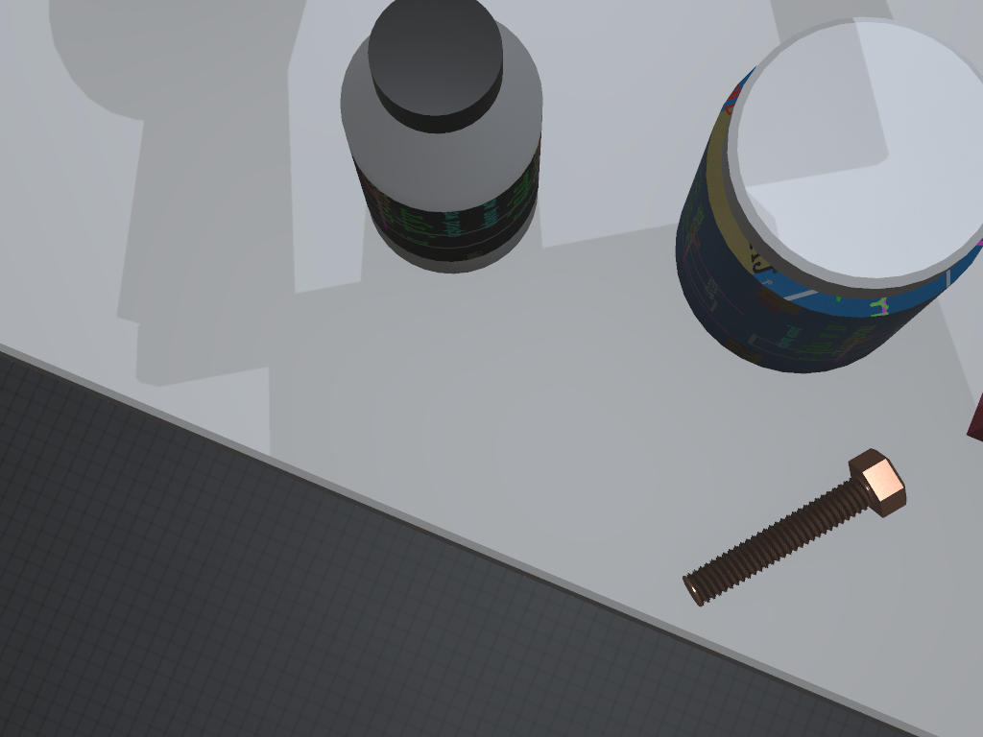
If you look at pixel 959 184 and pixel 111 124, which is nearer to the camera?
pixel 959 184

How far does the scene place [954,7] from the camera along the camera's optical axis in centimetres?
50.0

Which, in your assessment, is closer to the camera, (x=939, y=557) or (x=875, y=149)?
(x=875, y=149)

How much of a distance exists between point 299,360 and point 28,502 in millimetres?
751

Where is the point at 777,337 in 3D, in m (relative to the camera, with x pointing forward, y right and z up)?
(0.437, 0.073, 0.008)

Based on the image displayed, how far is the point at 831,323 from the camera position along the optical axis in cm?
40.8

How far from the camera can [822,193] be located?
384 mm

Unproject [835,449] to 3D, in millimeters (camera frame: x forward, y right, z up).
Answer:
(478, 96, -23)

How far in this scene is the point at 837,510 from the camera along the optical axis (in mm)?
463

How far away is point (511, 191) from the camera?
427 mm

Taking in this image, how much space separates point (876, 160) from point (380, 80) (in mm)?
113

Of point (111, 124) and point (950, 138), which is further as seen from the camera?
point (111, 124)

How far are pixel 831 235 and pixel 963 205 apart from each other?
3.0 centimetres

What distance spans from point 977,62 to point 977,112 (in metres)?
0.119

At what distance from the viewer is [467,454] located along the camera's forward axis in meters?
0.479

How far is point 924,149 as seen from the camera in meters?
0.385

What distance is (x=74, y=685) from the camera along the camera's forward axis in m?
1.159
